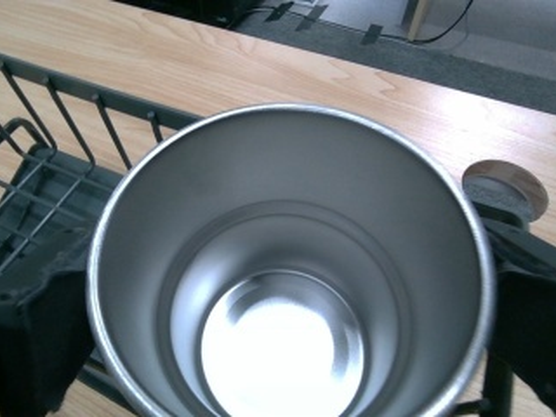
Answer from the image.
So how far away from us is the point at x=532, y=70 in this picture?
That's 141.1 cm.
Can you estimate how far the point at x=532, y=101 is from the point at x=532, y=70?
I'd say 17.8 cm.
The point at x=23, y=195 is how far from the camera?
Its depth is about 18.2 cm.
Depth comparison between the point at x=449, y=145 and the point at x=532, y=101: which is farther?
The point at x=532, y=101 is further.
